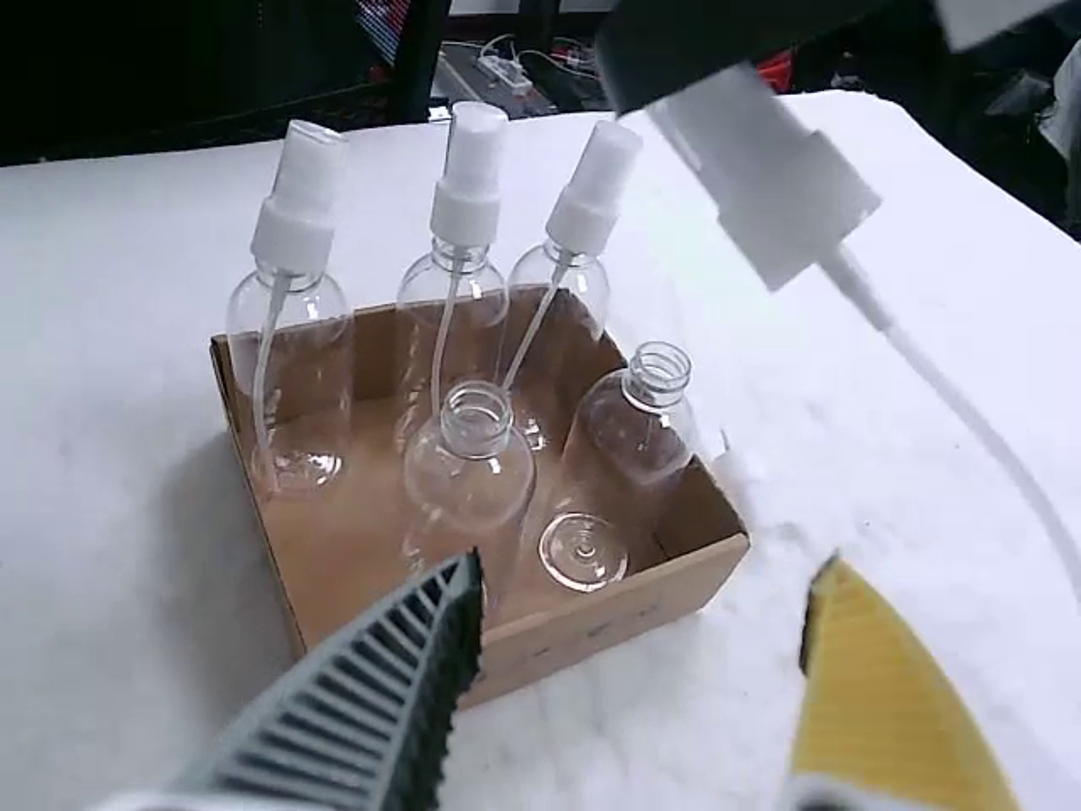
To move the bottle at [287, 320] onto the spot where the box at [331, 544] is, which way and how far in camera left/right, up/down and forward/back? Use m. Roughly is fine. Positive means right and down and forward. 0.00, 0.09, 0.05
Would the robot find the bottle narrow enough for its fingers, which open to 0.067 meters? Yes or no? yes
